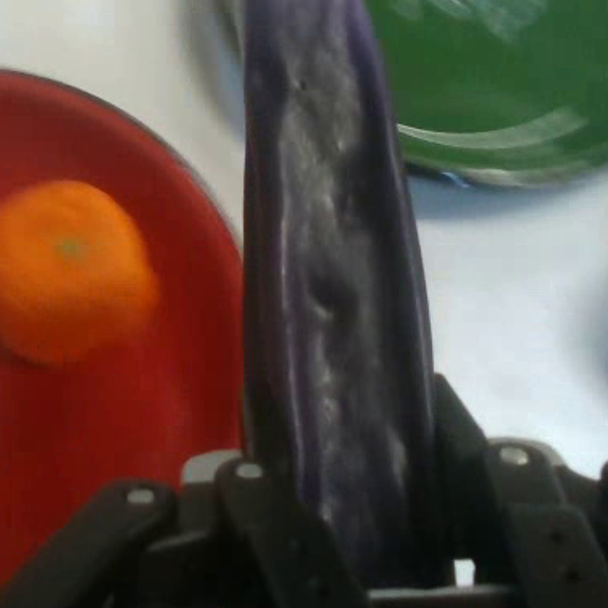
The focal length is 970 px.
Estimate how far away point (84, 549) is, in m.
0.121
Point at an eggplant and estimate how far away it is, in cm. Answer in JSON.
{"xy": [328, 254], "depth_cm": 16.9}
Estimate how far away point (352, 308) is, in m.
0.166
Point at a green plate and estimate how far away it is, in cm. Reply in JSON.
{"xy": [523, 63], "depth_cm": 41.9}
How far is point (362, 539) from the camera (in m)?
0.153
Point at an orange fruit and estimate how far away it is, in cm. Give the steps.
Location: (66, 266)
Opposite edges: (33, 186), (90, 352)
Apparent size = √((90 - 33)² + (352 - 186)²) = 176 px
Actual size ≈ 6.5 cm
Distance = focal length × actual size / apparent size = 970 × 6.5 / 176 = 35.8 cm
